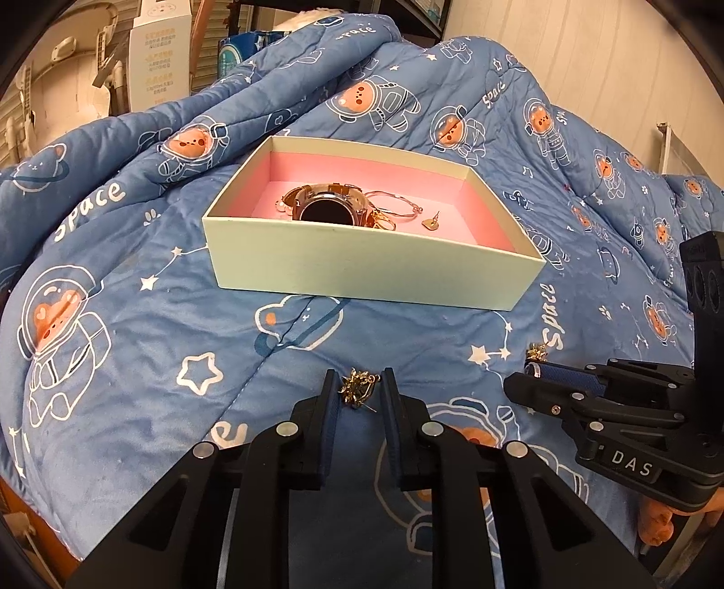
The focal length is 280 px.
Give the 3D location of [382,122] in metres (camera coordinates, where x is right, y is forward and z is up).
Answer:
(0.026, 0.288, 0.225)

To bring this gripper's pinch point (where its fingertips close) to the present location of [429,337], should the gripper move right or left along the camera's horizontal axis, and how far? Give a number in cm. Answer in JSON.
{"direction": "right", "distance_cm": 3.8}

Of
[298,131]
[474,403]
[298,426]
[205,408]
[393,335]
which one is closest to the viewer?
[298,426]

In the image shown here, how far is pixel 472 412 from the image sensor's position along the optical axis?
0.123m

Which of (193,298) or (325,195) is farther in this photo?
(325,195)

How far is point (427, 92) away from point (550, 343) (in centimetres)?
32.5

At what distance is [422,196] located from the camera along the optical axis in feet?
0.873

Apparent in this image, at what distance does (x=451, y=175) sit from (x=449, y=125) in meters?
0.142

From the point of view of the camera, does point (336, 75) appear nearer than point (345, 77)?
Yes

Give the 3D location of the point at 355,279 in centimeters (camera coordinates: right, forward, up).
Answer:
(-0.3, 15.1, 1.4)

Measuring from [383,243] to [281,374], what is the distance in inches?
3.10

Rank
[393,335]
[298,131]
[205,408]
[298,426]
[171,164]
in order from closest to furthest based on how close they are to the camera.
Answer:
[298,426] < [205,408] < [393,335] < [171,164] < [298,131]

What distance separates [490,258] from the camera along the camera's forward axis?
142 millimetres

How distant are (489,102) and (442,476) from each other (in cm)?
46.9

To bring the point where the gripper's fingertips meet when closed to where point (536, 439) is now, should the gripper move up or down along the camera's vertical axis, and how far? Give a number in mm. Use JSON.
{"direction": "down", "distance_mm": 38}

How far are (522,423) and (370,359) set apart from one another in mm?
92

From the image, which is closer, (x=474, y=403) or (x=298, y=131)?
(x=474, y=403)

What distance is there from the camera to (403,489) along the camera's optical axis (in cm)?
6.6

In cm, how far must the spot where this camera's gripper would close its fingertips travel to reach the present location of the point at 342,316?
3.6

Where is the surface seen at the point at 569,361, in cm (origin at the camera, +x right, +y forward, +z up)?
(15.3, 15.9, -4.1)

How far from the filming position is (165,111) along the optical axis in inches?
7.01

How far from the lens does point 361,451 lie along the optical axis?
0.340 ft

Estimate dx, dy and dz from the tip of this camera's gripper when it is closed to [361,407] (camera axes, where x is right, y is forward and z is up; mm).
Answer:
(0, -13, -10)

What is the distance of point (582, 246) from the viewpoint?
28.8 centimetres

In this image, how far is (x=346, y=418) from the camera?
4.44 inches

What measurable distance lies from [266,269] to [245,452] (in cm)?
9.6

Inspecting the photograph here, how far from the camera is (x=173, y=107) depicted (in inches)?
7.26
